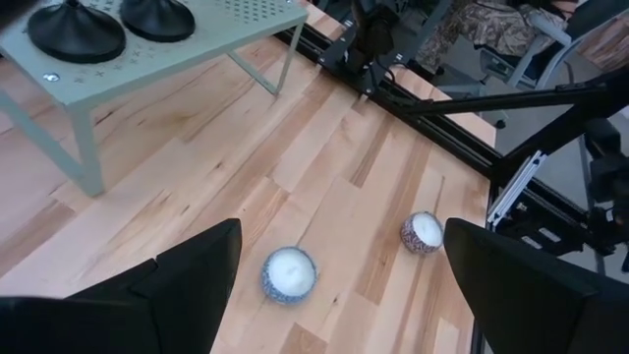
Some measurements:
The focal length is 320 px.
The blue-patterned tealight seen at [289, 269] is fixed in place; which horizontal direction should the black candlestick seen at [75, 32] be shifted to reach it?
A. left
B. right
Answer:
B.
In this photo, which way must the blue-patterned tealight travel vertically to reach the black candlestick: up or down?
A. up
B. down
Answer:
A.
